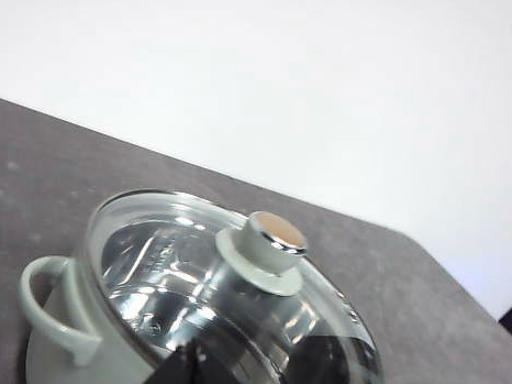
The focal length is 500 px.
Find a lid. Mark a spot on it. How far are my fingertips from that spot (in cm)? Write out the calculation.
Where the fingertips would meet: at (191, 358), depth ~ 13.3 cm
Lid: at (187, 267), depth ~ 44.1 cm
Forward = object depth - fingertip depth = 44.1 - 13.3 = 30.8 cm
Right of the fingertips ~ -0.4 cm
Down from the fingertips ~ -1.7 cm
Straight-line distance = sqrt(forward**2 + right**2 + down**2) = sqrt(30.8**2 + (-0.4)**2 + (-1.7)**2) = 30.8 cm
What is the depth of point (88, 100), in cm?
78.0
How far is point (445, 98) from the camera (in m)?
0.98
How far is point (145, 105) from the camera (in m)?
0.81
